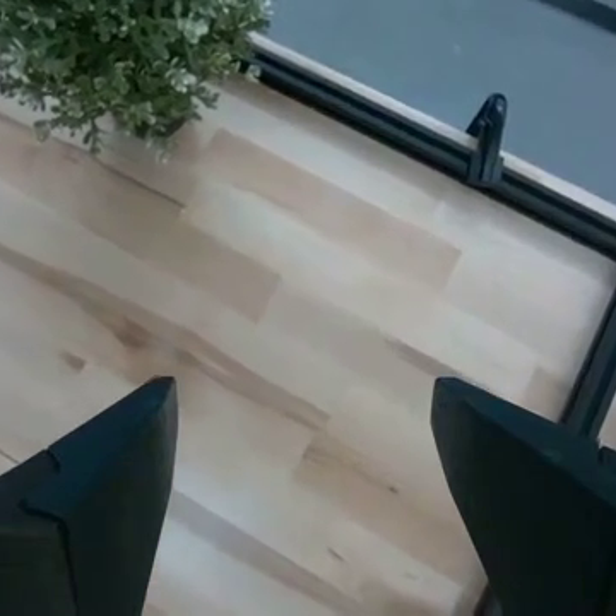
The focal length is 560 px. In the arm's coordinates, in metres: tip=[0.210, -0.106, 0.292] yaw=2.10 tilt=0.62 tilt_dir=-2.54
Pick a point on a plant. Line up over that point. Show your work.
Plant: at (96, 59)
Going straight down, the gripper lands at: (300, 442)
Gap right in the image ≈ -0.118 m
Gap up in the image ≈ 0.214 m
Image right, in the arm's axes = (cos(yaw), sin(yaw)) = (cos(2.10), sin(2.10)) = (-0.505, 0.863)
Image up, in the arm's axes = (-sin(yaw), cos(yaw)) = (-0.863, -0.505)
Move = gap right × image right + gap up × image up = -0.118 × (-0.505, 0.863) + 0.214 × (-0.863, -0.505) = (-0.125, -0.210) m
New position = tip + move = (0.210, -0.106) + (-0.125, -0.210) = (0.085, -0.316) m
Distance to move = √((-0.125)² + (-0.210)²) = 0.244 m
Lined up before the move (within 0.02 m)? 0.244 ≥ 0.02, so no
